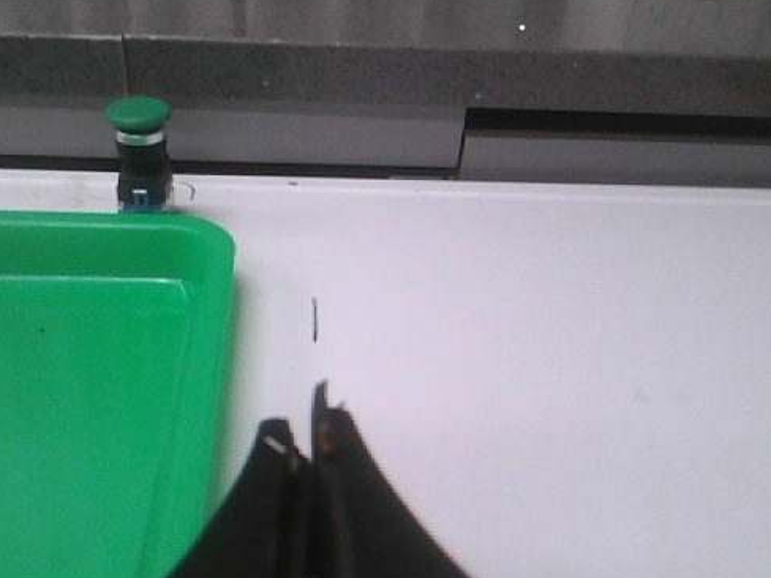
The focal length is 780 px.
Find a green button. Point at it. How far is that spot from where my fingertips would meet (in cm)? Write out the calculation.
Where the fingertips would meet: pixel (313, 476), depth ≈ 11.7 cm
Green button: pixel (131, 114), depth ≈ 43.9 cm
Ahead = object depth − fingertip depth = 43.9 − 11.7 = 32.2 cm
Right of the fingertips ≈ -9.4 cm
Down from the fingertips ≈ -11.6 cm
Straight-line distance = √(ahead² + right² + down²) = √(32.2² + (-9.4)² + (-11.6)²) = 35.5 cm
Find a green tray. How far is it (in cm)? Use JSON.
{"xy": [8, 371], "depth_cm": 35.7}
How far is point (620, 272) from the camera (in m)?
0.452
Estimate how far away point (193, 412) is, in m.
0.300
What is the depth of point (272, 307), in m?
0.413
